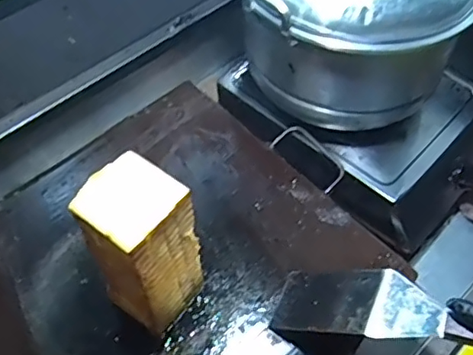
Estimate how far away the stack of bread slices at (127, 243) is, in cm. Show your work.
Opposite edges: (110, 161), (181, 313)
Physical size ≈ 16.3 cm
Size in the image = √((181 - 110)² + (313 - 161)²) = 168 px
Focal length ≈ 580 px
Depth = focal length · physical size / size in the image = 580 · 16.3 / 168 = 56.3 cm
